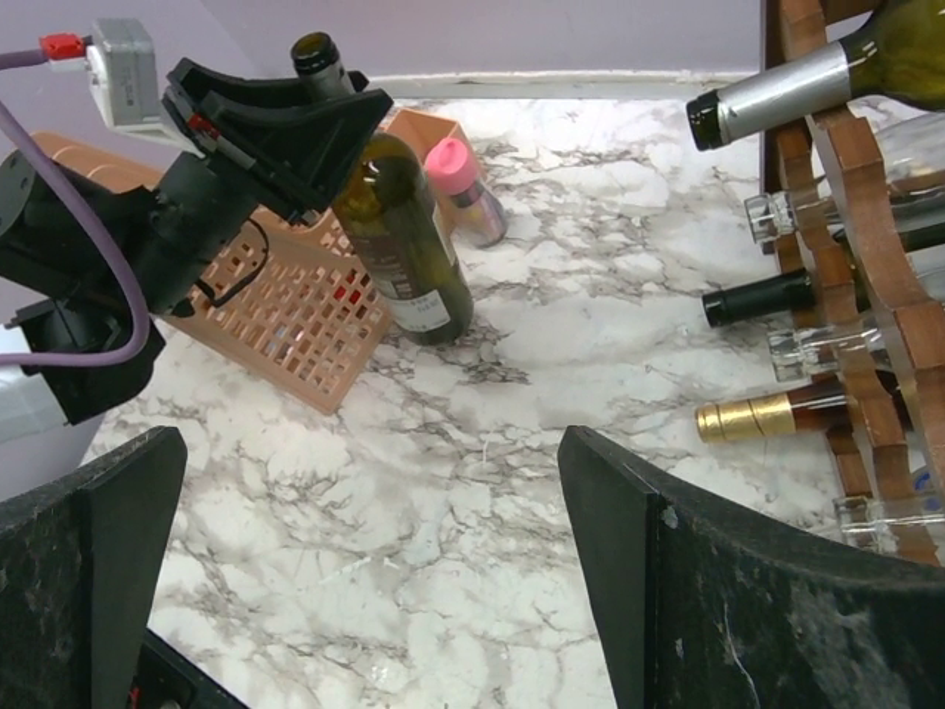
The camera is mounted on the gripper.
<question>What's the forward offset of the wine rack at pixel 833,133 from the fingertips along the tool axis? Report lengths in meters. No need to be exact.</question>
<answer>0.18 meters from the fingertips.</answer>
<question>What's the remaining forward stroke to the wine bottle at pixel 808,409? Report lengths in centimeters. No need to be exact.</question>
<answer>That'd be 17 centimeters.</answer>
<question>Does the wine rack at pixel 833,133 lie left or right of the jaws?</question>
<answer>The wine rack at pixel 833,133? right.</answer>
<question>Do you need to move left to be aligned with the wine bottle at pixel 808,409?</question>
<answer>No</answer>
